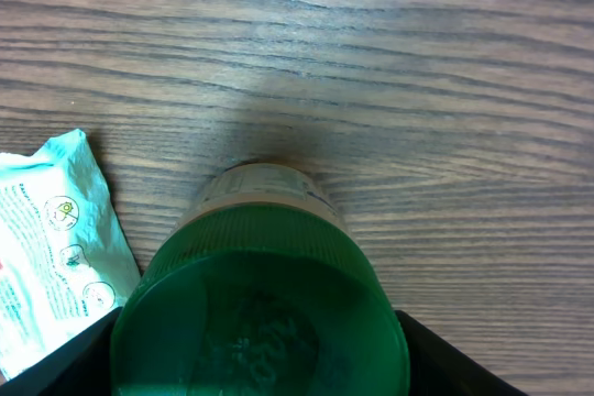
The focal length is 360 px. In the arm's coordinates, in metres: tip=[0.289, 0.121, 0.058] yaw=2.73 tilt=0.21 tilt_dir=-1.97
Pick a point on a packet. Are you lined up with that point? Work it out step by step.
Packet: pixel (17, 213)
Spot straight below the gripper: (263, 327)
Gap right in the picture ≈ -0.093 m
Gap up in the picture ≈ 0.020 m
Picture right, in the arm's axes = (cos(yaw), sin(yaw)) = (cos(2.73), sin(2.73)) = (-0.916, 0.400)
Picture up, in the arm's axes = (-sin(yaw), cos(yaw)) = (-0.400, -0.916)
Move = gap right × picture right + gap up × picture up = -0.093 × (-0.916, 0.400) + 0.020 × (-0.400, -0.916) = (0.077, -0.056) m
Goal = tip + move = (0.289, 0.121) + (0.077, -0.056) = (0.366, 0.065) m
Distance to move = √(0.077² + (-0.056)²) = 0.095 m
Lined up (within 0.02 m)? 0.095 ≥ 0.02, so no
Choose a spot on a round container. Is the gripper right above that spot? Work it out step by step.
Round container: pixel (259, 317)
Spot straight below the gripper: (263, 327)
Gap right in the picture ≈ -0.001 m
Gap up in the picture ≈ 0.015 m
Picture right, in the arm's axes = (cos(yaw), sin(yaw)) = (cos(2.73), sin(2.73)) = (-0.916, 0.400)
Picture up, in the arm's axes = (-sin(yaw), cos(yaw)) = (-0.400, -0.916)
Move = gap right × picture right + gap up × picture up = -0.001 × (-0.916, 0.400) + 0.015 × (-0.400, -0.916) = (-0.005, -0.014) m
Goal = tip + move = (0.289, 0.121) + (-0.005, -0.014) = (0.284, 0.107) m
Distance to move = √((-0.005)² + (-0.014)²) = 0.015 m
Lined up (within 0.02 m)? 0.015 < 0.02, so yes
